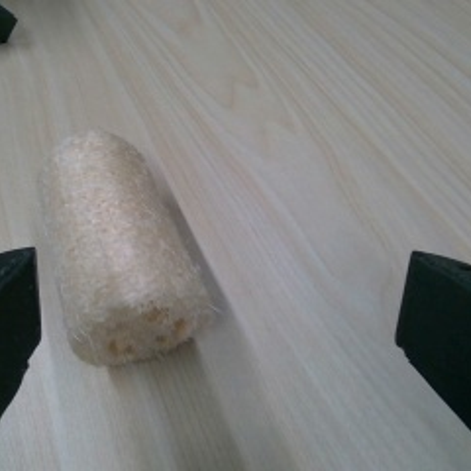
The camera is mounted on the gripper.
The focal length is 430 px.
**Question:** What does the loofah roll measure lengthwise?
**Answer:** It's 8.6 centimeters long.

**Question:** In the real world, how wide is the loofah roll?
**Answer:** Something like 4.2 centimeters.

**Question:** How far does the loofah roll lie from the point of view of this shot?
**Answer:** The depth is 12.4 centimeters.

